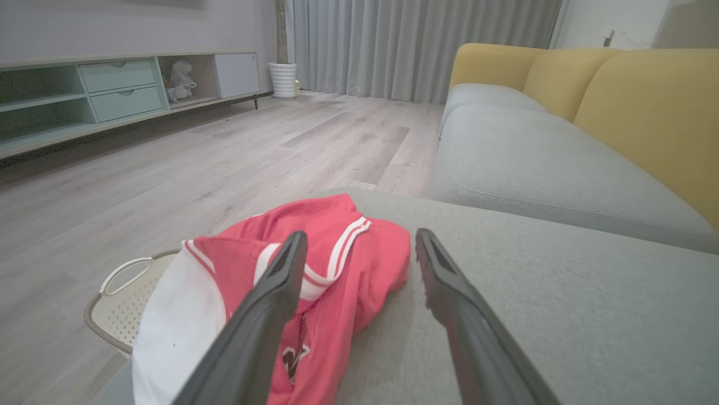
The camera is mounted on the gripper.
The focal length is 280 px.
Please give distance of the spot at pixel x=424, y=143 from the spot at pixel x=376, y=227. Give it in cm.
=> 186.5 cm
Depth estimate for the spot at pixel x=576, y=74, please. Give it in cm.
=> 137.4 cm
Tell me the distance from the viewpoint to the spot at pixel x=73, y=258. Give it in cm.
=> 80.8 cm
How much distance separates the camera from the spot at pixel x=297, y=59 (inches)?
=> 148.5 in
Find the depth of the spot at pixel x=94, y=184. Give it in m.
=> 1.226 m
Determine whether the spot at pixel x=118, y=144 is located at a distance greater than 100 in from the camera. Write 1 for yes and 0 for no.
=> 0
